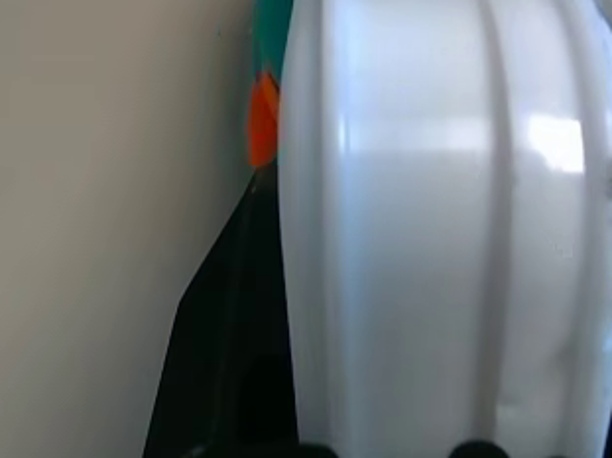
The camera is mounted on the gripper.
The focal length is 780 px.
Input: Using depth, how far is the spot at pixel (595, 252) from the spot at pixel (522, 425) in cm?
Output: Around 1.7 cm
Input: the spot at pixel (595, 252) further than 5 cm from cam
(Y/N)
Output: Y
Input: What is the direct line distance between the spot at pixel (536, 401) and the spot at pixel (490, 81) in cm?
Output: Around 2.9 cm
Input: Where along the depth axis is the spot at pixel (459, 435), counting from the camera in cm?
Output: Around 7.2 cm
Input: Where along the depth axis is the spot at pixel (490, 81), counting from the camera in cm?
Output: Around 6.6 cm
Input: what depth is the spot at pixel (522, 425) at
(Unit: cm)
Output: Around 7.1 cm
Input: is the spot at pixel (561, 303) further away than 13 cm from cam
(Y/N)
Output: N
